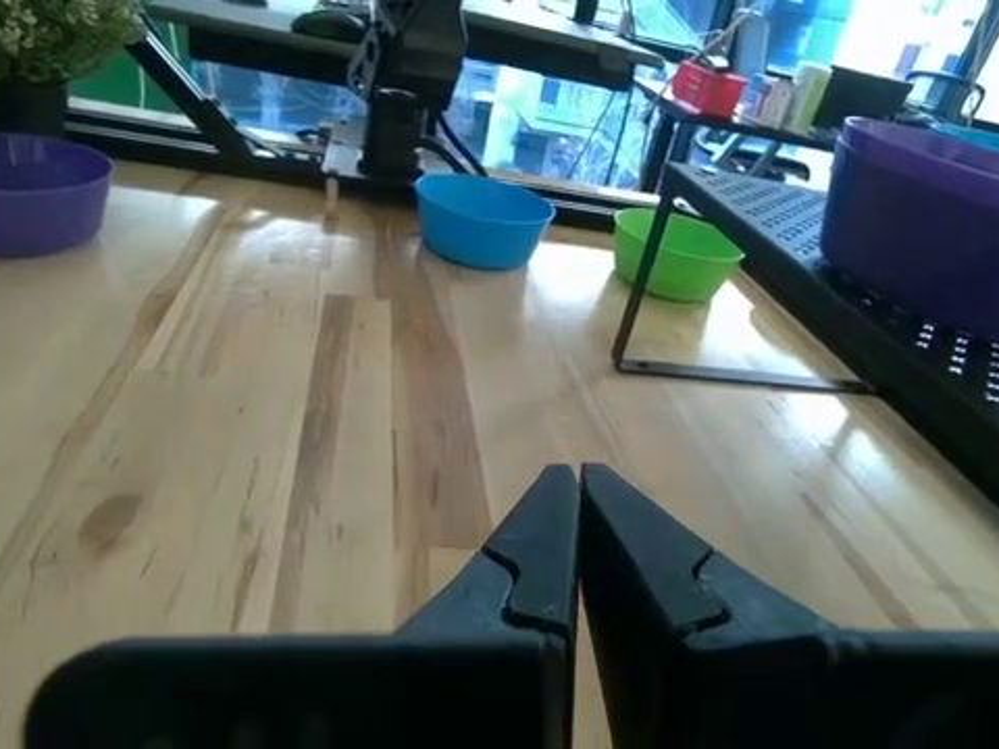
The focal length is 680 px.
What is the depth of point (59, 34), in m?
0.426
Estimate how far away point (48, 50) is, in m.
0.429
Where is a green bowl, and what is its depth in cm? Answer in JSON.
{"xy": [698, 261], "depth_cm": 55.3}
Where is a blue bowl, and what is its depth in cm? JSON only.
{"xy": [456, 215], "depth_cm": 52.3}
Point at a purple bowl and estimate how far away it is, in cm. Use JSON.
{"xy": [3, 194], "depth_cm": 38.3}
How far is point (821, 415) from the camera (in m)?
0.459
